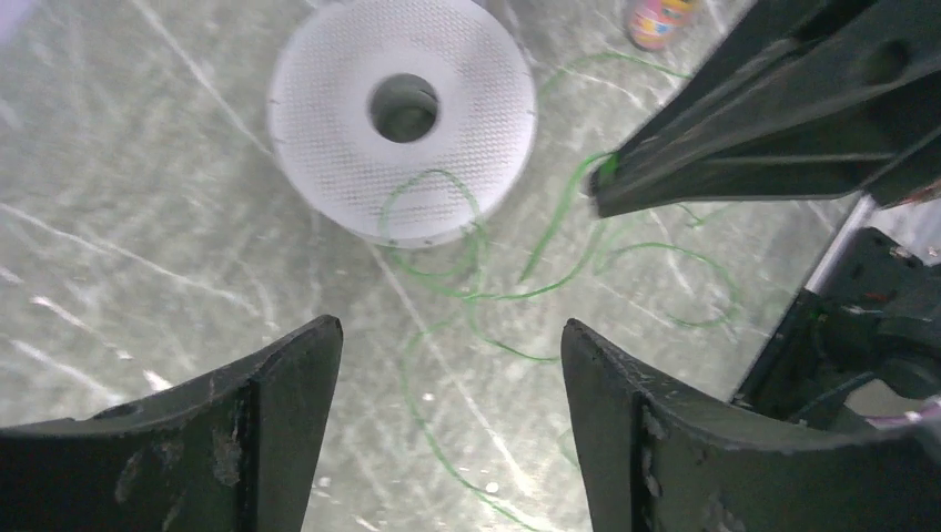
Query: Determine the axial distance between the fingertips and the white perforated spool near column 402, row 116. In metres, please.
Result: About 0.291 metres
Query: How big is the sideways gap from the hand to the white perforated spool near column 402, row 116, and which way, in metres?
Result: Left: 0.056 metres
